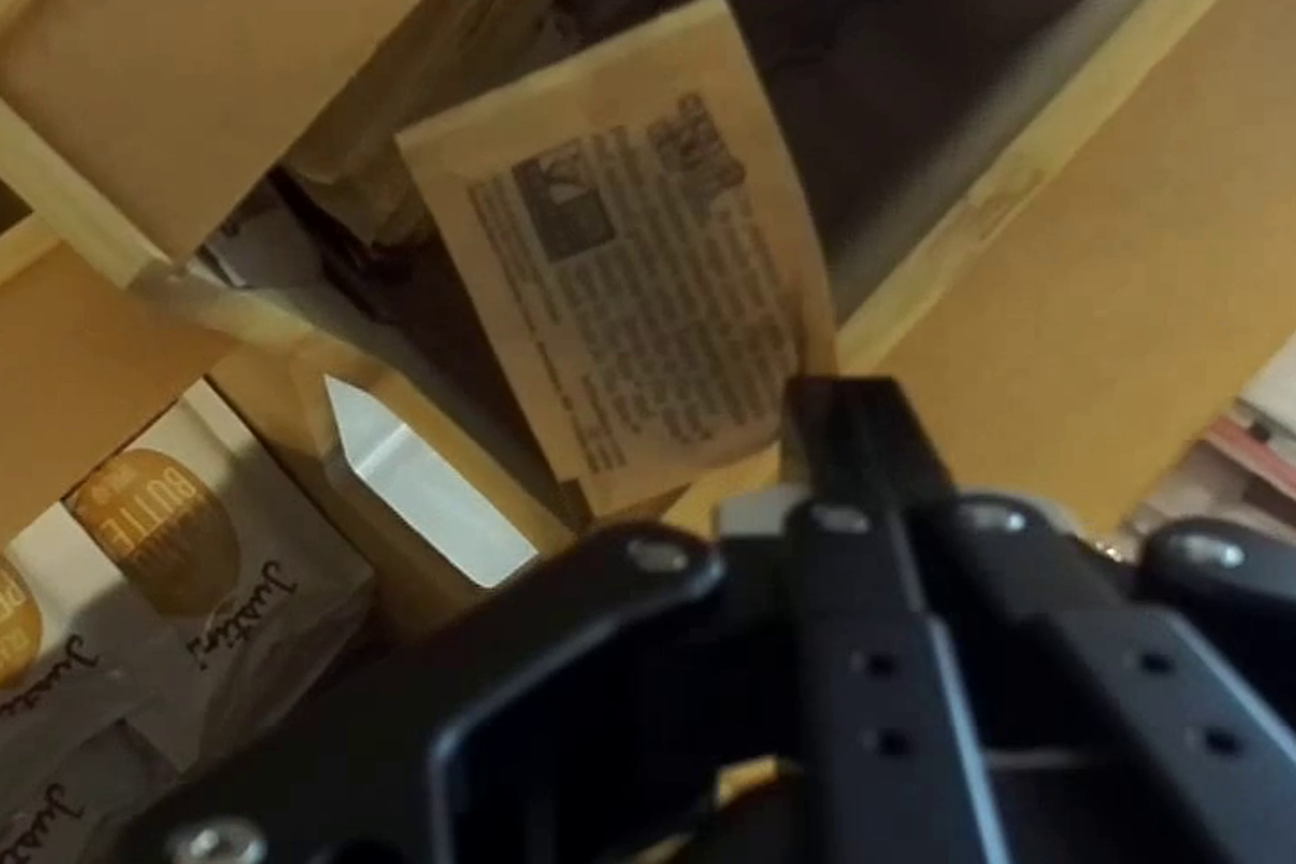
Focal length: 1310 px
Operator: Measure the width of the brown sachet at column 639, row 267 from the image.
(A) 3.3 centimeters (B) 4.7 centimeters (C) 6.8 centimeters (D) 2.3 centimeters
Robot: B
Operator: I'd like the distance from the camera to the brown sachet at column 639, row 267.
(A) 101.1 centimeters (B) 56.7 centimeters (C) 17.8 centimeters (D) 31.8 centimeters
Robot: C
